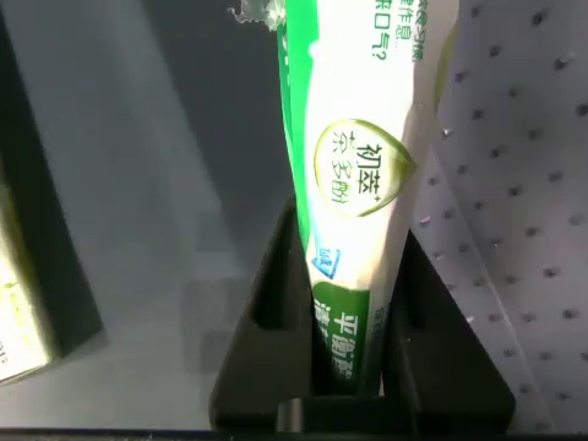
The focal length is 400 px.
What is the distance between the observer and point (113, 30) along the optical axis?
0.27m

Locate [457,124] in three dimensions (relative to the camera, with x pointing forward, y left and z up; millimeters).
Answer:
(246, -102, 60)

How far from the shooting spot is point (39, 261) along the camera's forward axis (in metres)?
0.21

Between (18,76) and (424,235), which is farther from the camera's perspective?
(424,235)

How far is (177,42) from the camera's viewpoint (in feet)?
0.94

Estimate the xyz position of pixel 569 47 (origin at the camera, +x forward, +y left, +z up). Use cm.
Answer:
(18.5, -13.1, 8.3)

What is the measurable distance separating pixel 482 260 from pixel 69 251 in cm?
24.5

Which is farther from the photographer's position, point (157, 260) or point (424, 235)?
point (424, 235)

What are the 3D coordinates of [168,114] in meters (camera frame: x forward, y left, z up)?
(0.268, 0.082, 0.070)

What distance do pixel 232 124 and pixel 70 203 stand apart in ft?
0.38

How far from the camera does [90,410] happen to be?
20.0 centimetres

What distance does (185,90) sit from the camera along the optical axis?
0.28 m

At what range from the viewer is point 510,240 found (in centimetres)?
23.6

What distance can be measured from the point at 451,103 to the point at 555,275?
0.12m

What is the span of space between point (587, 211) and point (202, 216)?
0.21m

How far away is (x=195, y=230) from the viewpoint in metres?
0.25

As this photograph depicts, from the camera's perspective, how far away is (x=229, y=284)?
0.25 meters

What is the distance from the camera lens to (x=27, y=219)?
0.21 m

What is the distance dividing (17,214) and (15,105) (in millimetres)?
65
